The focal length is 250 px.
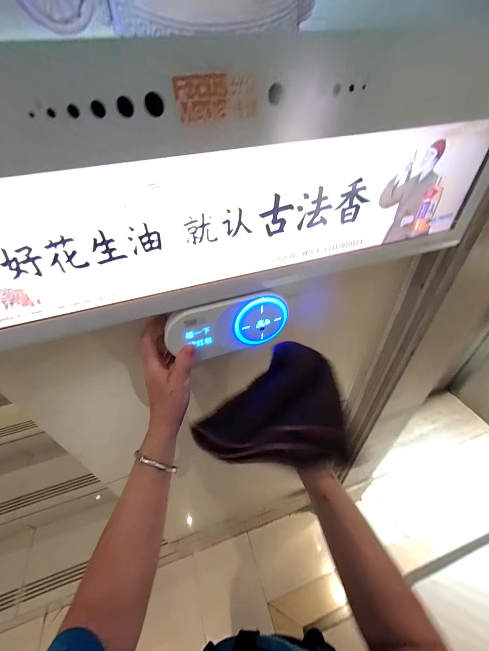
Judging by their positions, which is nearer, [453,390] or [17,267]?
[17,267]

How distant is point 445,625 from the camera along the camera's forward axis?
0.944 meters

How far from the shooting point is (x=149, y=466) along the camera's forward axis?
30.4cm

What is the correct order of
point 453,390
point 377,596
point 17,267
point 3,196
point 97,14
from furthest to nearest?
point 453,390 → point 377,596 → point 17,267 → point 3,196 → point 97,14

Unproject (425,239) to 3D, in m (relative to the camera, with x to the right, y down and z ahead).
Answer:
(0.233, -0.111, 0.342)

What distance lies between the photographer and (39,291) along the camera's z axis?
0.224 metres

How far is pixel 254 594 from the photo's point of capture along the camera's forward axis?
0.970 m

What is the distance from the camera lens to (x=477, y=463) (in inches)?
54.64

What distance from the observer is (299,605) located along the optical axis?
3.057ft

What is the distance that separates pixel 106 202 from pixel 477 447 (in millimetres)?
2023

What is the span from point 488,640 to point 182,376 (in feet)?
4.975

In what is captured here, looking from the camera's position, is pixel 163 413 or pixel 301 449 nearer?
pixel 301 449

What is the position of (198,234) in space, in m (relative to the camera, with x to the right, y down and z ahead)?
(-0.045, -0.085, 0.243)

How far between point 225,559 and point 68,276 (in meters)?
1.345

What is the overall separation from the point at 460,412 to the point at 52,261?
79.19 inches

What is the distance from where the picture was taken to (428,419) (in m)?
1.532

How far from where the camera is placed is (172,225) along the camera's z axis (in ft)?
0.755

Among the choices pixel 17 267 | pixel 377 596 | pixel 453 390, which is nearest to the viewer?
pixel 17 267

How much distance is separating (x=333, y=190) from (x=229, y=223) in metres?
0.110

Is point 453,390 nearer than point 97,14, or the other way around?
point 97,14

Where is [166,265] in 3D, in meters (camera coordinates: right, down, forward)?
(-0.078, -0.059, 0.252)

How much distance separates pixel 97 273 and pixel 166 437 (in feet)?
0.666

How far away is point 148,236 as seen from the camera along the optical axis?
0.229 meters
